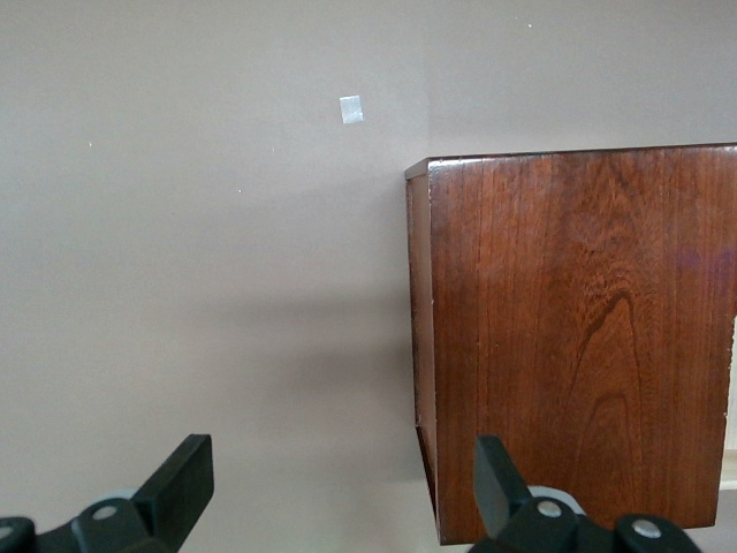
foreground pick, the box seen at (577, 335) vs point (105, 520) = Point (105, 520).
3D dist the box seen at (577, 335) to point (105, 520) = 35 centimetres.
range to point (650, 67) = 53 centimetres.
estimated depth of point (142, 217) = 54 centimetres.
closer one (point (511, 126), point (638, 171)) = Point (638, 171).
point (124, 143) distance to camera = 53 centimetres.
